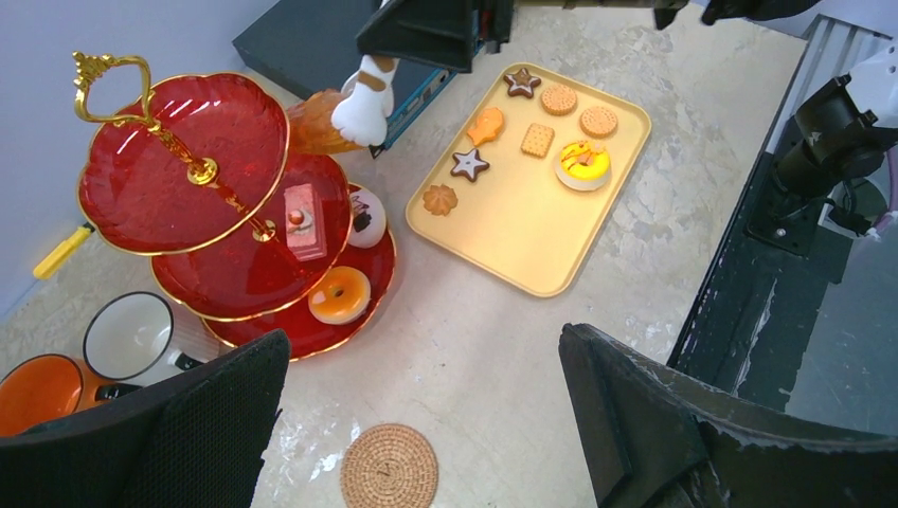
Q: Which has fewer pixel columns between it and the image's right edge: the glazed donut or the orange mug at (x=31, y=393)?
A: the glazed donut
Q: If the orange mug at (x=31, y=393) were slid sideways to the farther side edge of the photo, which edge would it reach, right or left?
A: right
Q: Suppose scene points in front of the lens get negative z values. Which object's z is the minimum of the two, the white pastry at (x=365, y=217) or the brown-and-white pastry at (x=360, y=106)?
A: the white pastry
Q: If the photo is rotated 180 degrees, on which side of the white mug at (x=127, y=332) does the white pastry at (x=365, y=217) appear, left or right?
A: left
